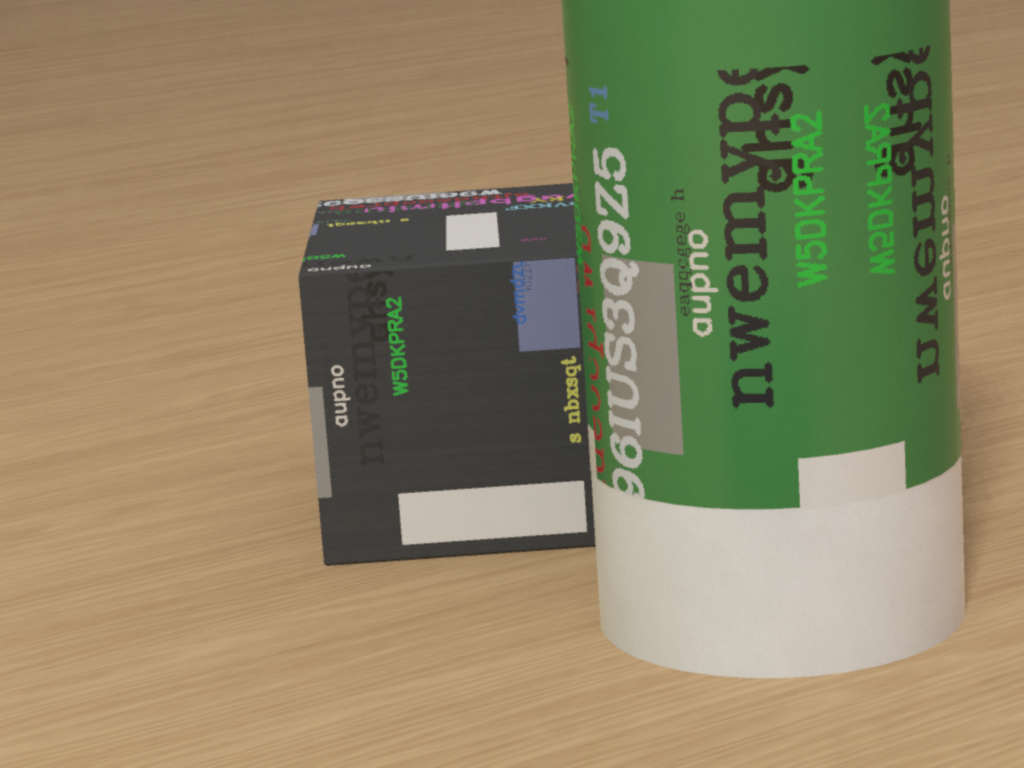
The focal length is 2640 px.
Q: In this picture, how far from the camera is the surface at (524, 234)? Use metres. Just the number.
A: 0.707
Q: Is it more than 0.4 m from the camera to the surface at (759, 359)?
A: yes
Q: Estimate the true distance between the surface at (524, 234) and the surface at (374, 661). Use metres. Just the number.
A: 0.139
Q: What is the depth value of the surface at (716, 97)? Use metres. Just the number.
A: 0.565
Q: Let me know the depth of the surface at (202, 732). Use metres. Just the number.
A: 0.588
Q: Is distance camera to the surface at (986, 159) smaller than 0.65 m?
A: no
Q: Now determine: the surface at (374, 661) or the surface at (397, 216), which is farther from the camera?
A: surface at (397, 216)
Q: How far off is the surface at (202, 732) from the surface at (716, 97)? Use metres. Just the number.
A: 0.181
